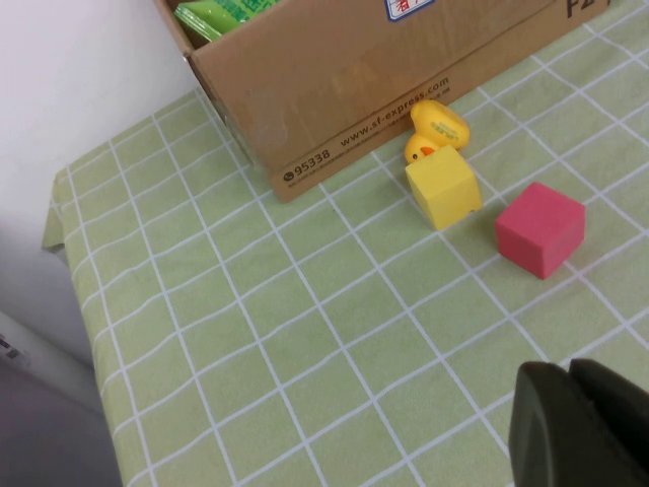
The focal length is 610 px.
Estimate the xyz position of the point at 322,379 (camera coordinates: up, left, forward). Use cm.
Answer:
(-8.5, -0.1, 40.3)

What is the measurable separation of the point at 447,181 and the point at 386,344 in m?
0.117

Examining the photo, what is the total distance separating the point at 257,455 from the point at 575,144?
0.310m

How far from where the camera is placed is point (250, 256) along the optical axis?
481mm

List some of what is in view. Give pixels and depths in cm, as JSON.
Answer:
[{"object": "yellow block", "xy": [441, 190], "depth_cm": 41.3}, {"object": "red block", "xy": [542, 229], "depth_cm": 37.2}]

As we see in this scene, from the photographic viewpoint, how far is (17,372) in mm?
742

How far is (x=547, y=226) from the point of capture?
0.372m

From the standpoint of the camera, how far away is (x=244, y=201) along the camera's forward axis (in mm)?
516

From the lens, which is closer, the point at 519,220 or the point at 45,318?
the point at 519,220

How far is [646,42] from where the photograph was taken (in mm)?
479

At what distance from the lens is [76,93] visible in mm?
590

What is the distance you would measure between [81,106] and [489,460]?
0.487 metres

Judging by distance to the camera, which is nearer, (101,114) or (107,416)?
(107,416)

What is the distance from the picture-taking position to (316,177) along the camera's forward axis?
0.491 m

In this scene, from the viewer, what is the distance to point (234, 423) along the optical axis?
40.5cm

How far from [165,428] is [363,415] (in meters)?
0.138

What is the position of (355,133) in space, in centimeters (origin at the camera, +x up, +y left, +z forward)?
(9.1, -2.7, 47.3)

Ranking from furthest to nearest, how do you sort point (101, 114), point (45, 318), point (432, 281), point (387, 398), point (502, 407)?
point (45, 318)
point (101, 114)
point (432, 281)
point (387, 398)
point (502, 407)
